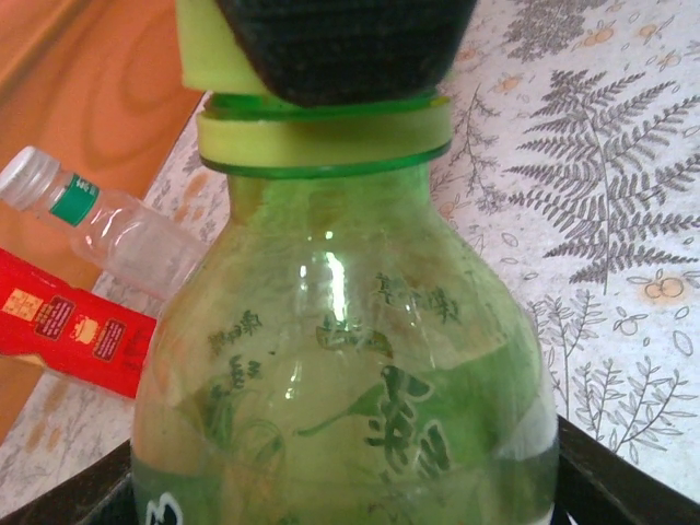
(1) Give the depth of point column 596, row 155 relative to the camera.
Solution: Roughly 0.229 m.
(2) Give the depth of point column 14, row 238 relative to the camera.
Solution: Roughly 0.499 m.
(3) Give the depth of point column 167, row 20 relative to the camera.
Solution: Roughly 0.659 m.
